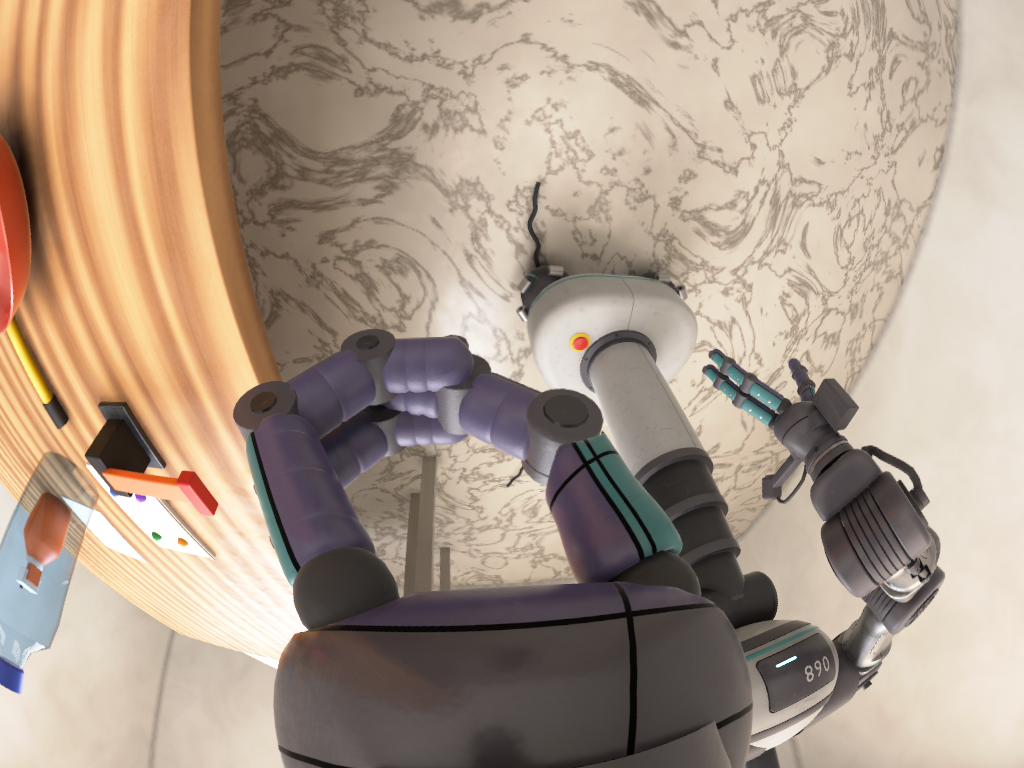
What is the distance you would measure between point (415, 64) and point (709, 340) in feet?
3.837

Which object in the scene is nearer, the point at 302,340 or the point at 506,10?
the point at 506,10

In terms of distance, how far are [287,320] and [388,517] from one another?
1.043 m

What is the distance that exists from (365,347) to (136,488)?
358mm

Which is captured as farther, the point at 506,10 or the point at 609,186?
the point at 609,186

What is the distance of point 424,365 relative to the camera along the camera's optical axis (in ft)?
0.225

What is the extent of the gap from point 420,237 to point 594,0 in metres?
0.726

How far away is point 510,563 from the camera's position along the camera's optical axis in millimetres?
2068

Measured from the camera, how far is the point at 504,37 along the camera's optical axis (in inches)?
24.16

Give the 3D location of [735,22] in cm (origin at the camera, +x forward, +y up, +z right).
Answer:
(55.8, 90.0, 55.7)

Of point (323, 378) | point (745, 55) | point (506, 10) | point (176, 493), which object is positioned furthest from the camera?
point (745, 55)

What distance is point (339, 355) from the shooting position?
0.065 m

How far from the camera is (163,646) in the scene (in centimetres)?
141.0

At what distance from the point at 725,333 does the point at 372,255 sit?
1116 millimetres

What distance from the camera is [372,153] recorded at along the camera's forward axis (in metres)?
0.757

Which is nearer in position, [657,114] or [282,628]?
[282,628]

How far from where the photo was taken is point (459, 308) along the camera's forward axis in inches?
41.17

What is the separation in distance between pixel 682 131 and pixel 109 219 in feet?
3.495

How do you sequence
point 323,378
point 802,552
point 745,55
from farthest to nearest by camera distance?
point 802,552, point 745,55, point 323,378

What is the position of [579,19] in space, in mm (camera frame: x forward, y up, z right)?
(589, 804, 149)

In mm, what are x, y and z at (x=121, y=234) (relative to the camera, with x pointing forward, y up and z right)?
(156, 101, -265)

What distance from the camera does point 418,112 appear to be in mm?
710

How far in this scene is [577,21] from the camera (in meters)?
0.592
